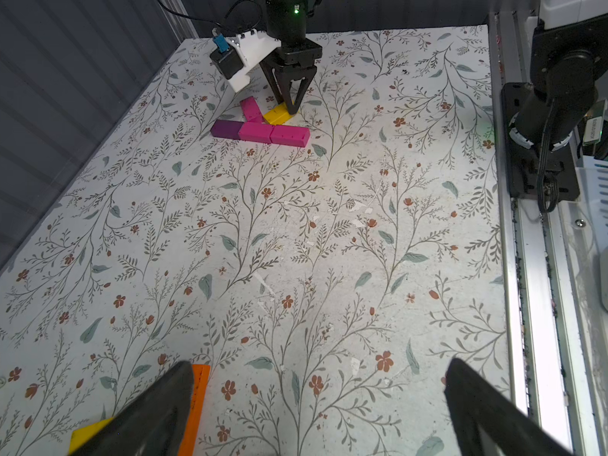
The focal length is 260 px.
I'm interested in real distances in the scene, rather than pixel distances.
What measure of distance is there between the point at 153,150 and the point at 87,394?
1.196 feet

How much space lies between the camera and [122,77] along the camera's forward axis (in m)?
0.57

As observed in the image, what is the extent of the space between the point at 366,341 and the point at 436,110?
345 millimetres

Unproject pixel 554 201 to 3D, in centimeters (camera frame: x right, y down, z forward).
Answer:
(28.5, -2.9, 27.5)

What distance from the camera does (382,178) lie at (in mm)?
358

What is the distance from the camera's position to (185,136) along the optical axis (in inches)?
19.38

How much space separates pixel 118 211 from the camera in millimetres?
437

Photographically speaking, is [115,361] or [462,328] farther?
[115,361]

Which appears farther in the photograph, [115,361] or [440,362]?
[115,361]

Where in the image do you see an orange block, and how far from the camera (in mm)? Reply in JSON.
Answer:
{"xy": [198, 403], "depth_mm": 275}

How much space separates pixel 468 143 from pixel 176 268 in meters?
0.44

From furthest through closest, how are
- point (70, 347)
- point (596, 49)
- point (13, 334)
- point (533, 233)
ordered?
point (13, 334)
point (70, 347)
point (533, 233)
point (596, 49)

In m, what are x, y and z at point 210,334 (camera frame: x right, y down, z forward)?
(-0.110, 0.118, 0.312)

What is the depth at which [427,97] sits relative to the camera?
412mm

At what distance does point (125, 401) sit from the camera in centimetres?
29.8

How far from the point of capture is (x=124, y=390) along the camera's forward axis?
0.995 ft

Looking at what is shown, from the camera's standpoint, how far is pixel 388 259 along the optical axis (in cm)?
30.5

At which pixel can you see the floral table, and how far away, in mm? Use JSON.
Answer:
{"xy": [308, 256], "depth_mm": 330}

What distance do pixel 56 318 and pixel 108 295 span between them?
7.4cm
